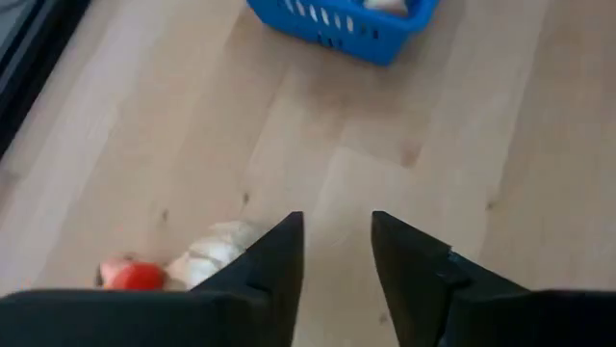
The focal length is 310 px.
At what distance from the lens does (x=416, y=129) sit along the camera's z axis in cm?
18.7

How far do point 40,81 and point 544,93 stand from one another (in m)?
0.328

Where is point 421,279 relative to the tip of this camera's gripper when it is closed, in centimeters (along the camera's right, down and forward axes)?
(1.5, 0.4, -4.0)

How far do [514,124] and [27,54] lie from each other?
12.24 inches

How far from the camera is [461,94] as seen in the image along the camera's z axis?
0.189 meters

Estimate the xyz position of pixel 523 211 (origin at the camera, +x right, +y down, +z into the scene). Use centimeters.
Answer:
(11.8, 1.9, 17.2)

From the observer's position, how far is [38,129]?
0.208 meters

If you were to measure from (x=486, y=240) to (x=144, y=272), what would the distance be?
18.6 centimetres

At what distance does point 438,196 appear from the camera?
0.177m

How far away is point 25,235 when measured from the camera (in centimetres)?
19.3

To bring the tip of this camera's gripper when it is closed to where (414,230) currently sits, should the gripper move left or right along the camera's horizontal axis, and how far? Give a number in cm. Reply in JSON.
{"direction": "right", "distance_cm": 1.9}

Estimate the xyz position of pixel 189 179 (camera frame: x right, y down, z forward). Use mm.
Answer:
(-75, 2, 192)

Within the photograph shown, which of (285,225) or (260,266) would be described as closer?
(260,266)

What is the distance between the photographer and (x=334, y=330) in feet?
0.547

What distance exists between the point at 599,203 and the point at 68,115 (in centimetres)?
32.9

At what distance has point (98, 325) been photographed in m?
0.036

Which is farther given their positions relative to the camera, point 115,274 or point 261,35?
point 261,35

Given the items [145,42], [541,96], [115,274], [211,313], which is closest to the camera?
[211,313]

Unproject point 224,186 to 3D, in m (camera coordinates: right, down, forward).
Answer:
(-0.052, 0.006, 0.189)

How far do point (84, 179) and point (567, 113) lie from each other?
11.75 inches

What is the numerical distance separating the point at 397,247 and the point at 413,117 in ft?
0.412

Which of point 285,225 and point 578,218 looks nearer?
point 285,225

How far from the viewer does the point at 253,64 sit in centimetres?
20.5

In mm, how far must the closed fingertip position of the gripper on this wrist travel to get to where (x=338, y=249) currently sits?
70

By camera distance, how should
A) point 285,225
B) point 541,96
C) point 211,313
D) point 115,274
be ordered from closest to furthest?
point 211,313 → point 285,225 → point 115,274 → point 541,96

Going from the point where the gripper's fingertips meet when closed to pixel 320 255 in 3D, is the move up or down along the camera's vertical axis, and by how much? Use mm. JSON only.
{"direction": "down", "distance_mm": 25}

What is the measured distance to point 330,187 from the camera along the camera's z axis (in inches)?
7.22
